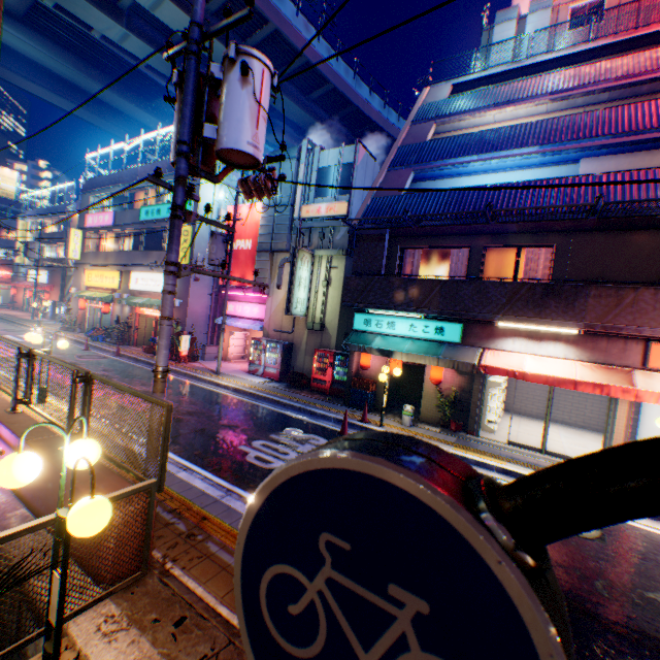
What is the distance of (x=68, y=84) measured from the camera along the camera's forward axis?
119 ft

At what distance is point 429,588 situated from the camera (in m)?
0.45

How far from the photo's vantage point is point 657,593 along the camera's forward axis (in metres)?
5.39

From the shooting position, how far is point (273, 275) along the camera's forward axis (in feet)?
62.6

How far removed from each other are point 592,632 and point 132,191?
31.0m

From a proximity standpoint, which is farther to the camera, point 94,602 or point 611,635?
point 611,635

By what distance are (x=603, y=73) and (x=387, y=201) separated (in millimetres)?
9553

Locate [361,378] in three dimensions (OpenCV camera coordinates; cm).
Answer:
(139, 216, 1455)

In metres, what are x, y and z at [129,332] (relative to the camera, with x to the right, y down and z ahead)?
(-14.66, 0.19, 24.12)

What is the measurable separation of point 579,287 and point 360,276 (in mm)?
6897

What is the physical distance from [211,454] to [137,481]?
2180mm

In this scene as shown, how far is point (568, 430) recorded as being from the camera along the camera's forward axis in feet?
47.4

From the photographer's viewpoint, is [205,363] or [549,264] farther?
[205,363]

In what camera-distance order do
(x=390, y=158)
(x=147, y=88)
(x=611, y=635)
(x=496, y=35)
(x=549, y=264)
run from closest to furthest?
(x=611, y=635), (x=549, y=264), (x=390, y=158), (x=496, y=35), (x=147, y=88)

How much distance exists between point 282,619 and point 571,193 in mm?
12794

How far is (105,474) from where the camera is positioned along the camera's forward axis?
15.4 ft

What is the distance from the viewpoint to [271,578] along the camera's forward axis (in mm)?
599

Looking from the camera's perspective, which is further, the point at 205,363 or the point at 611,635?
the point at 205,363

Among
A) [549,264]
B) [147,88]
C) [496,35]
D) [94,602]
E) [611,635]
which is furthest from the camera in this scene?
[147,88]

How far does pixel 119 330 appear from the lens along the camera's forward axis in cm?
2348

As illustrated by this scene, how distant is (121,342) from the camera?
23.2 metres

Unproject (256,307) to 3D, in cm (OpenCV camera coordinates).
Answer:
(-453, -136, 2028)

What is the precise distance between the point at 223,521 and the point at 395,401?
461 inches
